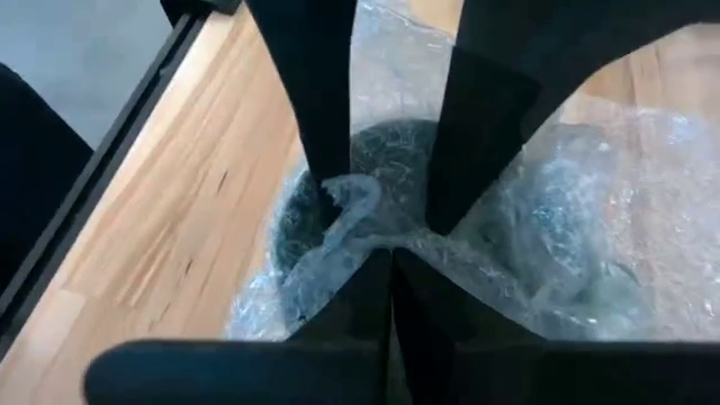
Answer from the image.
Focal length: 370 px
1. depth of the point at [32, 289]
185 mm
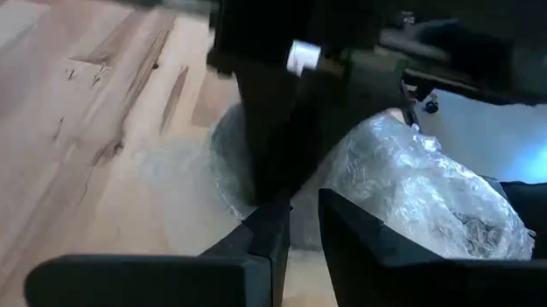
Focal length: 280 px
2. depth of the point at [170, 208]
205 mm
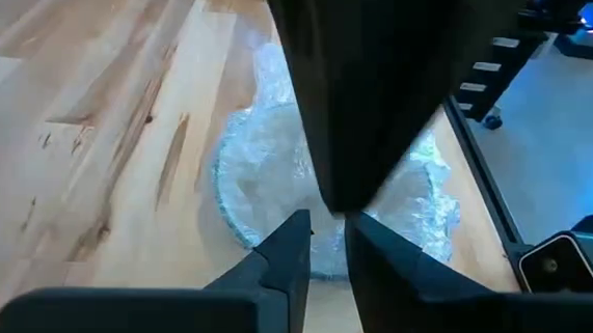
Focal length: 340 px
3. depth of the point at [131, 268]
197 mm
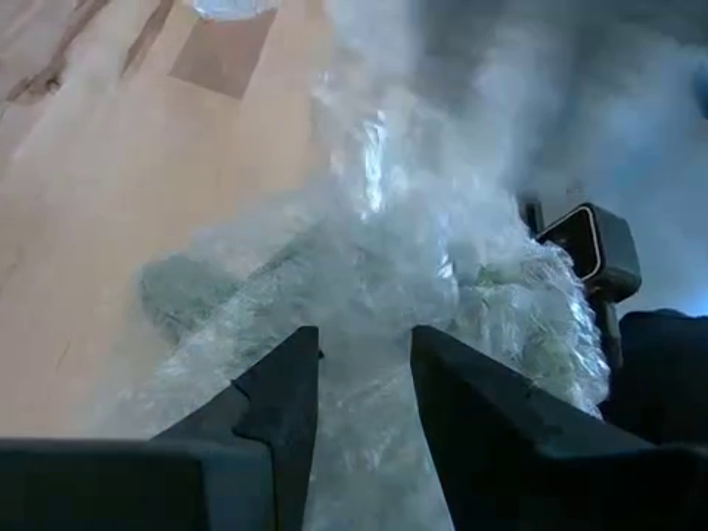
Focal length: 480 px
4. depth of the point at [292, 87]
296 mm
